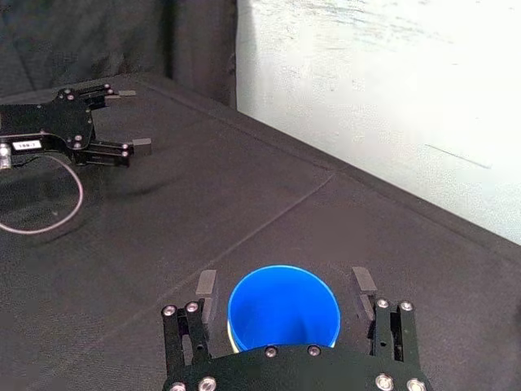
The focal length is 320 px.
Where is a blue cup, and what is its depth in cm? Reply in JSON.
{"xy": [281, 305], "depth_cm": 22.1}
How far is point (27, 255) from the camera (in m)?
0.321
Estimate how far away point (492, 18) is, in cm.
50.2
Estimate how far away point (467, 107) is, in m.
0.575
